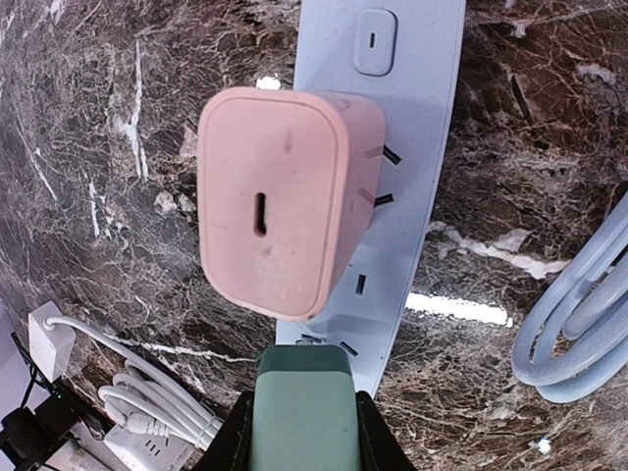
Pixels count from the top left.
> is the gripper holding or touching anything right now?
there's a rounded pale green piece between the black parts at the bottom edge, but it's hard to tell if that's being held or is part of the gripper.
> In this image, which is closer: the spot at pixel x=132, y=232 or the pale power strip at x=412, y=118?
The pale power strip at x=412, y=118.
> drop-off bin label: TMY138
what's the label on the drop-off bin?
the drop-off bin is labelled TMY138.
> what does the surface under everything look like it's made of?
dark polished marble or similar stone
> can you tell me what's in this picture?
a pink block-shaped charger sits on a pale blue-grey power strip on a dark veined surface, with coiled cables on both sides and a green and black gripper area at the bottom.
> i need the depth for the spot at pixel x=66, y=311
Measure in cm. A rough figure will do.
27 centimeters.
